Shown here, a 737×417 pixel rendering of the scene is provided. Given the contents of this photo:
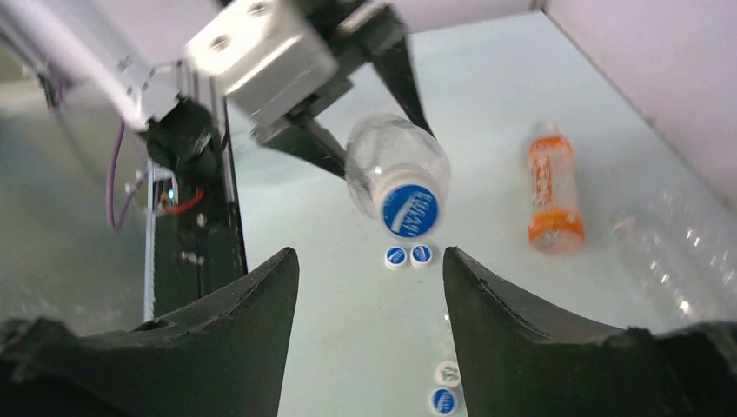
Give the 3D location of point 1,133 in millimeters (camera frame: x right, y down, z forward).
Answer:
(-644, -131, 644)

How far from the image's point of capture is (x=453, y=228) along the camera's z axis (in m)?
0.54

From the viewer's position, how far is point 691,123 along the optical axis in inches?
23.60

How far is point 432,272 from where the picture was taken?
1.663ft

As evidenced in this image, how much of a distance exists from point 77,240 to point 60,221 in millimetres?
50

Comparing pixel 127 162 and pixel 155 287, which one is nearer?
pixel 155 287

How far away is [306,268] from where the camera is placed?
20.15 inches

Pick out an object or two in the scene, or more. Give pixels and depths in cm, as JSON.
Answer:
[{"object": "blue-topped cap", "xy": [408, 209], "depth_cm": 15.8}, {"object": "plain white cap", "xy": [447, 374], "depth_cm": 43.1}]

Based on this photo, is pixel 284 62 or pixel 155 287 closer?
pixel 284 62

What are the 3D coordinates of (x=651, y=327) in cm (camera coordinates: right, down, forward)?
(35.1, 15.0, 46.5)

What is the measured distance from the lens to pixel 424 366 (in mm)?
445

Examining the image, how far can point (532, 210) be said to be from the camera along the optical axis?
0.51m

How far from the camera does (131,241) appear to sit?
53.2 cm

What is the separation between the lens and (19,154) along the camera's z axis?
62.1 centimetres

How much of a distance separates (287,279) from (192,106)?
441 millimetres

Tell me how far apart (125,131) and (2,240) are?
9.26 inches

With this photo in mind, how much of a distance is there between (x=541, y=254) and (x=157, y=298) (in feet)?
1.71

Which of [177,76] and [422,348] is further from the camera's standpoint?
[177,76]
